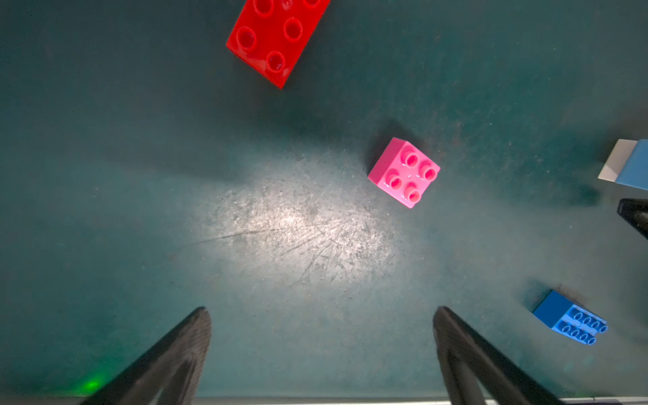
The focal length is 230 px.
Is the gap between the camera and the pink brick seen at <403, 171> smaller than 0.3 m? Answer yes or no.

Yes.

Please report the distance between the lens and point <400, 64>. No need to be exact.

0.14 m.

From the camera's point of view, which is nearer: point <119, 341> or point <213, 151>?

Point <213, 151>.

